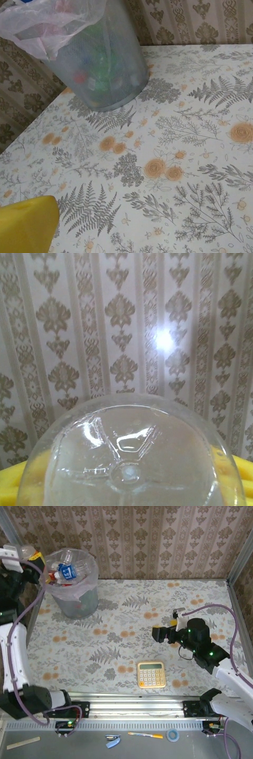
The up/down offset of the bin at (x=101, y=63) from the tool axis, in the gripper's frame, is 0.7 cm up.
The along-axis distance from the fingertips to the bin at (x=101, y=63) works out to 39.2 cm.
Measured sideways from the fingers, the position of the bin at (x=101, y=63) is 12.1 cm left.
